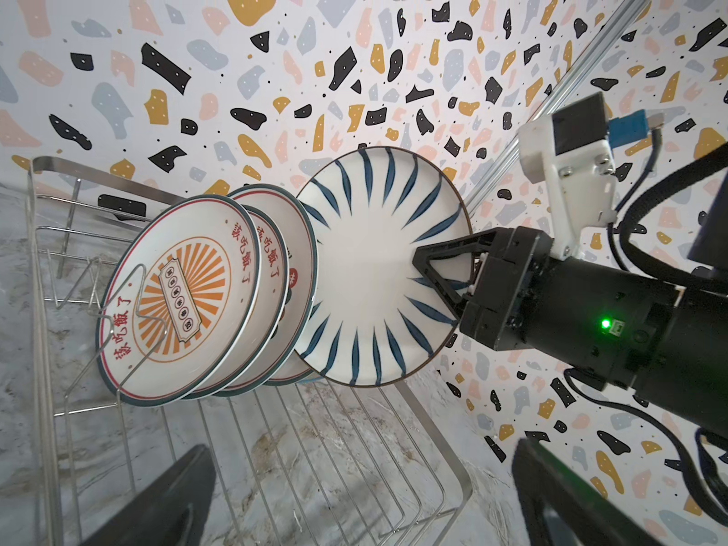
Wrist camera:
<question>Should the arm shift up or down, in the image from its camera, to be aimed at the blue-striped plate at 371,213?</question>
<answer>Up</answer>
<question>what's the side-to-side gap from the fingers to the blue-striped plate at 371,213
A rough figure will do.</question>
<answer>Right: 1cm</answer>
<question>By how much should the gripper move forward to bring its tips level with the blue-striped plate at 371,213? A rough figure will do.</question>
<answer>23cm</answer>
